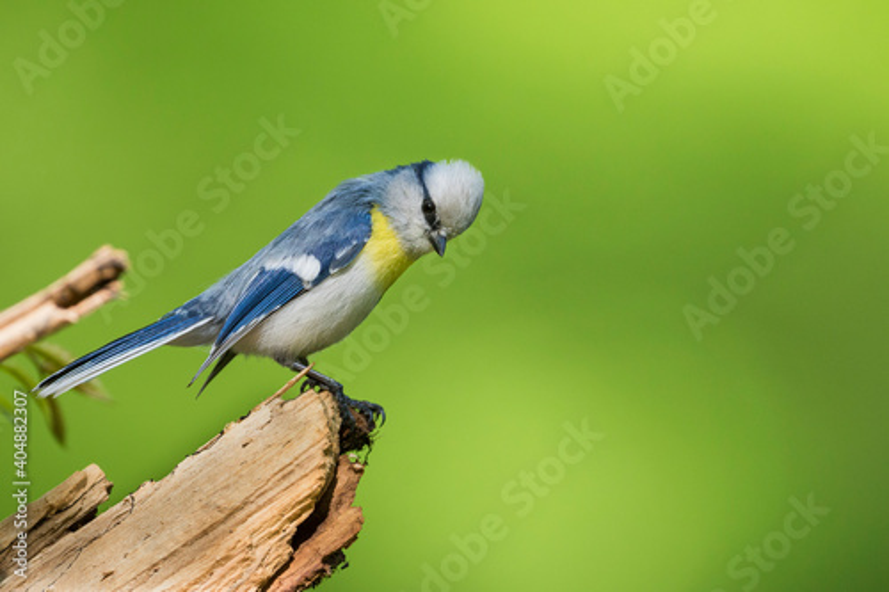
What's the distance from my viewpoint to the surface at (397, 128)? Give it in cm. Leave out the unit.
41.0
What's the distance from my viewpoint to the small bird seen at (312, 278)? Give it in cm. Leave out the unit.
33.9
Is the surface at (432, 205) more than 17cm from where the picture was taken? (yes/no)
yes
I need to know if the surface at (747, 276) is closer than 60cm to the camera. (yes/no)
yes
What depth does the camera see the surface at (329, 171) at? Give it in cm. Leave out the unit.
40.7
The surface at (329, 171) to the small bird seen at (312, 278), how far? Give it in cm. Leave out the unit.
7.5
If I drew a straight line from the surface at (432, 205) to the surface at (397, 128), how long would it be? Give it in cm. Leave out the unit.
6.8
